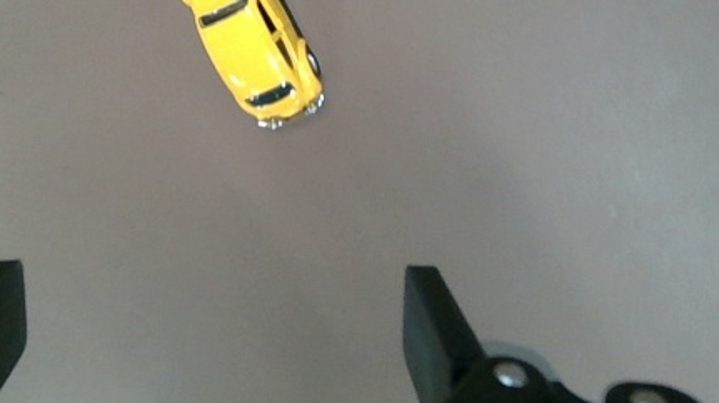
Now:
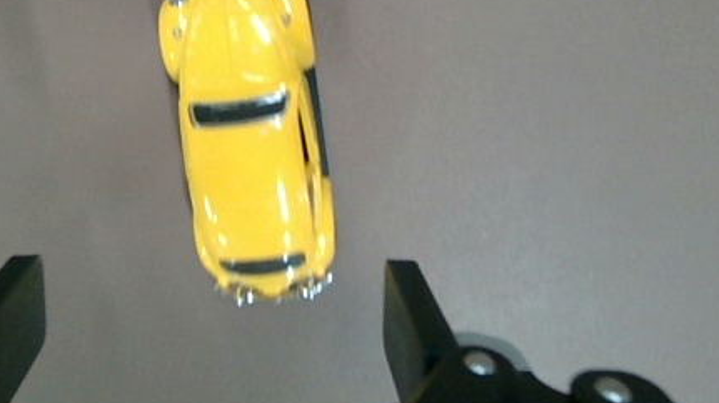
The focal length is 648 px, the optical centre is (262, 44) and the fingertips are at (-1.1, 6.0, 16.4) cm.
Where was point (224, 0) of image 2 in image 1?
out of view
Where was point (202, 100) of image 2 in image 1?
[204, 12]
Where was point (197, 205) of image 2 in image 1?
[222, 71]
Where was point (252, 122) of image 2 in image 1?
[233, 16]
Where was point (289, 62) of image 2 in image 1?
out of view
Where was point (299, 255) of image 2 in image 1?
[289, 85]
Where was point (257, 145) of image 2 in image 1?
[240, 28]
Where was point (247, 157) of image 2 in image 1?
[237, 36]
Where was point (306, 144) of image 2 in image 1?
[270, 20]
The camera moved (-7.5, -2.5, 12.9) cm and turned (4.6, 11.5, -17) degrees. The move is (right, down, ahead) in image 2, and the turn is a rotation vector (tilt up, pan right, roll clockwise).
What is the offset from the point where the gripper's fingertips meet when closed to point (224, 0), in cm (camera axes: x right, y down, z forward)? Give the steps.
Same point in image 1: out of view, so can't triangulate
Depth: about 19.2 cm
Right of the camera = (x - centre x) * depth / focal length = (224 - 262) * 19.2 / 648 = -1.1 cm
Down from the camera = (y - centre y) * depth / focal length = (0 - 44) * 19.2 / 648 = -1.3 cm
Offset = (right, down, depth) - fingertips = (-1.1, -1.3, 19.2) - (-1.1, 6.0, 16.4) = (0.0, -7.3, 2.8) cm
Between the fingers? no
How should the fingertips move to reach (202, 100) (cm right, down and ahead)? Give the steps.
Same point in image 1: (204, 12)
Lens distortion: small
Corrected for the turn = (204, 12) rotated by (-4.6, -11.5, 17) degrees = (76, 27)
Parallax in x = 76 - 202 = -126 px
Pixels from centre = 76 - 262 = -186 px
Depth = (focal length * move right - pixels from centre * move ahead) / parallax = (648 * (-7.5) - (-186) * 12.9) / (-126) = (-4860 - (-2399.4)) / (-126) = -2460.6 / (-126) = 19.5 cm
Right of the camera = (x - centre x) * depth / focal length = (202 - 262) * 19.5 / 648 = -1.8 cm
Down from the camera = (y - centre y) * depth / focal length = (100 - 44) * 19.5 / 648 = 1.7 cm
Offset = (right, down, depth) - fingertips = (-1.8, 1.7, 19.5) - (-1.1, 6.0, 16.4) = (-0.7, -4.3, 3.1) cm
Between the fingers? no
